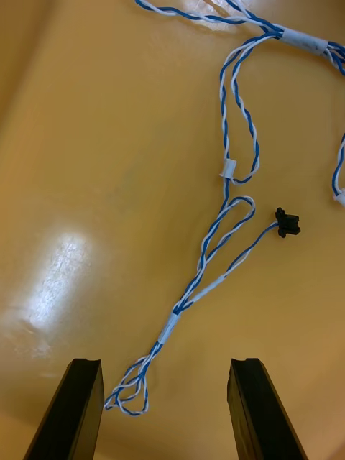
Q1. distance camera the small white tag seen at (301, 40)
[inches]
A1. 4.4

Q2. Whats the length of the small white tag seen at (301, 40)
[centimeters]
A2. 1.9

